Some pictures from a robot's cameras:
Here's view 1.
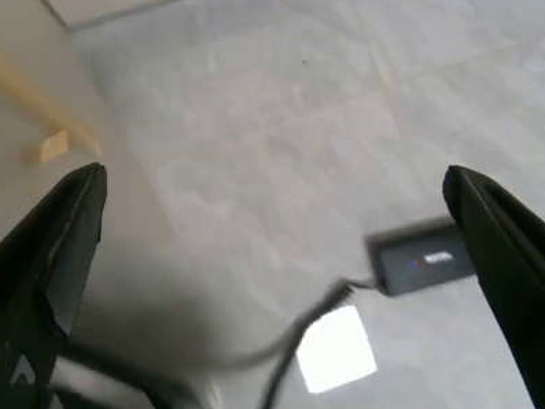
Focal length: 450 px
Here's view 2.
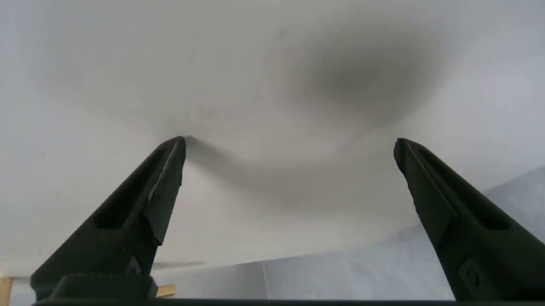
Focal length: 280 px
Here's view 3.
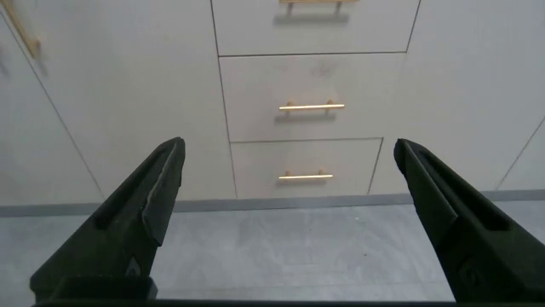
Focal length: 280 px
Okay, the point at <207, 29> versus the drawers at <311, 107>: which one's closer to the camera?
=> The point at <207, 29>, it seems.
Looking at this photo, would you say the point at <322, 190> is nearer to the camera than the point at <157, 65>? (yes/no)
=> No.
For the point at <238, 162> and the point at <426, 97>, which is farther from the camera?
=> It would be the point at <238, 162>.
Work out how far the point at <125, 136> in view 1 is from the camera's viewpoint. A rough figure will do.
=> Somewhere near 79 centimetres.
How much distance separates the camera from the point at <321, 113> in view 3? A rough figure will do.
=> Roughly 69 centimetres.
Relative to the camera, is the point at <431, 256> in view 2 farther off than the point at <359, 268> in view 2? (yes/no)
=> No.
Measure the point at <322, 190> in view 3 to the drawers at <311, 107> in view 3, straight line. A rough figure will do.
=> 32 centimetres
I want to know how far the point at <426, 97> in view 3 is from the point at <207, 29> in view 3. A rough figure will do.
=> 53 centimetres or so.
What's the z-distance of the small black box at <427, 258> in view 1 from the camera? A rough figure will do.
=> Looks like 81 centimetres.
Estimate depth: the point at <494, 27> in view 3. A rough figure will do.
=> Approximately 58 centimetres.
